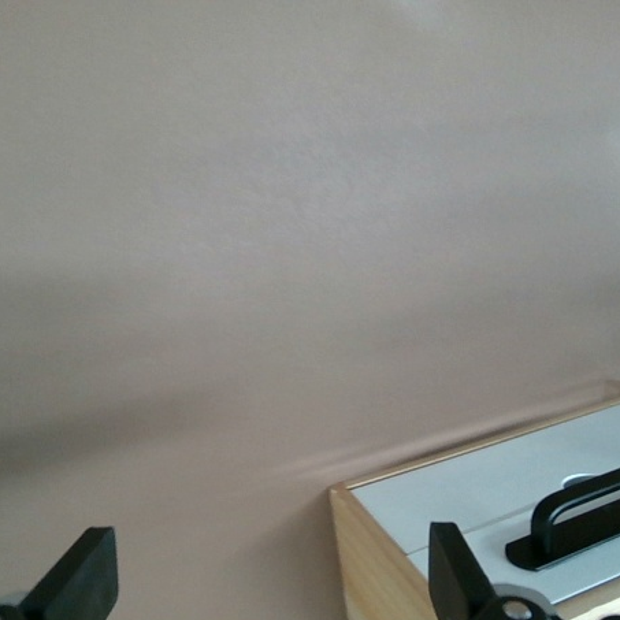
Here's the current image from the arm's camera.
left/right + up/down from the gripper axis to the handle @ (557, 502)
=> 17.5 cm right, 6.5 cm down.
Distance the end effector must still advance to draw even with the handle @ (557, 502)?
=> 17.9 cm.
